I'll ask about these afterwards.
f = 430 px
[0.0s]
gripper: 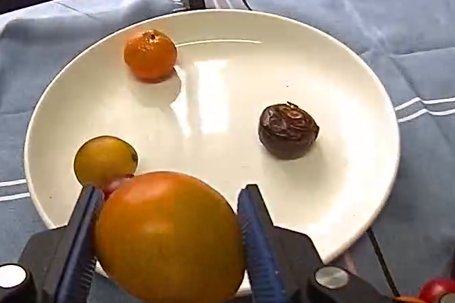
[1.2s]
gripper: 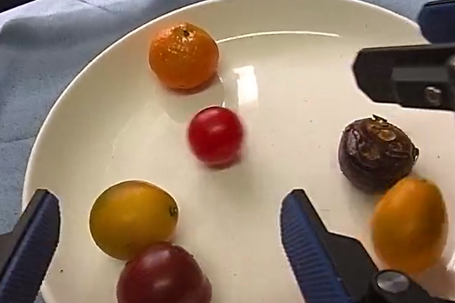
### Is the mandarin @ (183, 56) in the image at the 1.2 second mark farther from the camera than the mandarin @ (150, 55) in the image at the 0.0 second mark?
No

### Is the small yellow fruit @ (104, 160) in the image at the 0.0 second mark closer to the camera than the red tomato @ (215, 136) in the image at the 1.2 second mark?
No

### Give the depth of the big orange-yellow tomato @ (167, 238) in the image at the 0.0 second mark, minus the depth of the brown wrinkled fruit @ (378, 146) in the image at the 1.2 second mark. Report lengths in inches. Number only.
-3.7

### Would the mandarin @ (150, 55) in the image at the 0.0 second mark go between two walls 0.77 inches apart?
No

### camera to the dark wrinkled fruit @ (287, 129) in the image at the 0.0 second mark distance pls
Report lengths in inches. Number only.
10.6

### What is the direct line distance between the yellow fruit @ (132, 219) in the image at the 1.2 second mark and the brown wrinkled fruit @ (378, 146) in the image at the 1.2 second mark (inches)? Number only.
4.7

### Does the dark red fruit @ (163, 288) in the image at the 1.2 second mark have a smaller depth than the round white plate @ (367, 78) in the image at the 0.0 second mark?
Yes

